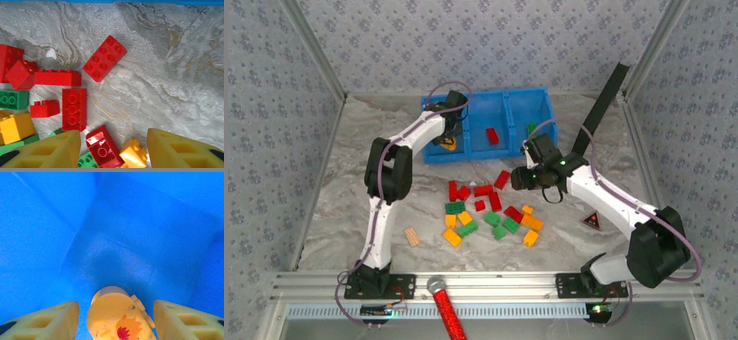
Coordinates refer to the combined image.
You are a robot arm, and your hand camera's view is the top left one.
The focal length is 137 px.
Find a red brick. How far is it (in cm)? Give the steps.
Pixel: (103, 149)
Endpoints: (92, 155), (114, 143)
Size in pixels = sqrt((114 - 92)^2 + (155 - 143)^2) = 25 px
Real size ≈ 3.6 cm
Depth = focal length * real size / size in pixels = 137 * 3.6 / 25 = 19.7 cm
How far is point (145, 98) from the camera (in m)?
0.20
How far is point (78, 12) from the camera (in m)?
0.23
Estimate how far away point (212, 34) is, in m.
0.18
